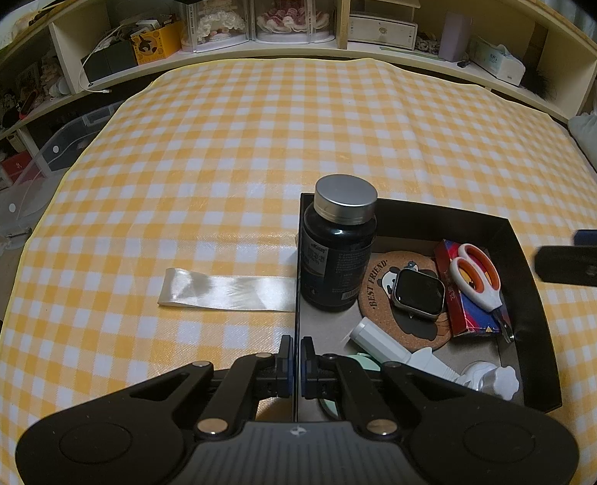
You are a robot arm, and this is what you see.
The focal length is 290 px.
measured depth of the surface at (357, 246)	7.1 inches
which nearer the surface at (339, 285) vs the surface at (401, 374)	the surface at (401, 374)
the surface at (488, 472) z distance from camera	1.3 inches
